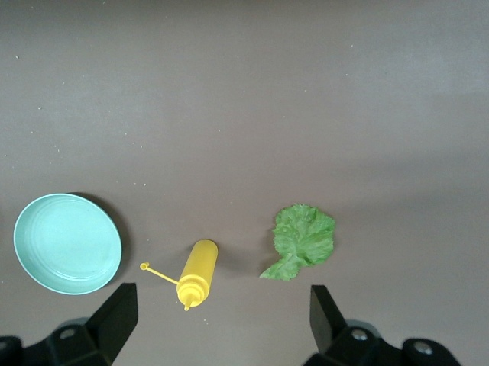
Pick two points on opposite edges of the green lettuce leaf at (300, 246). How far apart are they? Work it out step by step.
Physical size ≈ 14.2 cm
Opposite edges: (292, 278), (311, 207)
Apparent size = √((311 − 292)² + (278 − 207)²) = 73 px
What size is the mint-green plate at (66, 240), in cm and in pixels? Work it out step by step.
Physical size ≈ 19.9 cm
Opposite edges: (14, 244), (121, 244)
Apparent size = 121 − 14 = 107 px
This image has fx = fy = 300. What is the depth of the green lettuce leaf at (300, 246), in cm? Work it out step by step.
Distance = focal length × physical size ÷ apparent size = 300 × 14.2 ÷ 73 = 58.4 cm
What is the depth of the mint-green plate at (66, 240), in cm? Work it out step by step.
Distance = focal length × physical size ÷ apparent size = 300 × 19.9 ÷ 107 = 55.8 cm
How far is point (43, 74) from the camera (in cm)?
50.3
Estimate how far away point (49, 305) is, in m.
0.592
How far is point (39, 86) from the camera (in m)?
0.508
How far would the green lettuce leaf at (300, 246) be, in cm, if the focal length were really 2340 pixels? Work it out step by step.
Distance = focal length × physical size ÷ apparent size = 2340 × 14.2 ÷ 73 = 455.2 cm
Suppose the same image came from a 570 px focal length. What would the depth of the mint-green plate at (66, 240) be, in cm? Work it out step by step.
Distance = focal length × physical size ÷ apparent size = 570 × 19.9 ÷ 107 = 106.0 cm
